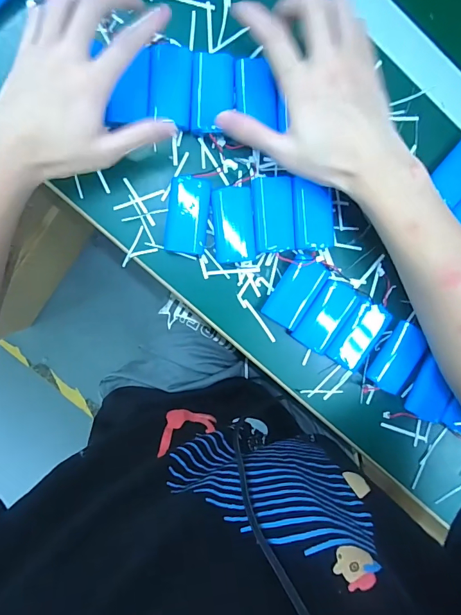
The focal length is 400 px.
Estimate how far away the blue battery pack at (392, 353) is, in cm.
40.0
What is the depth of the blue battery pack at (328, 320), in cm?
38.5
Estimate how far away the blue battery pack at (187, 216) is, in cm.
37.2
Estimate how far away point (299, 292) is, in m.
0.379
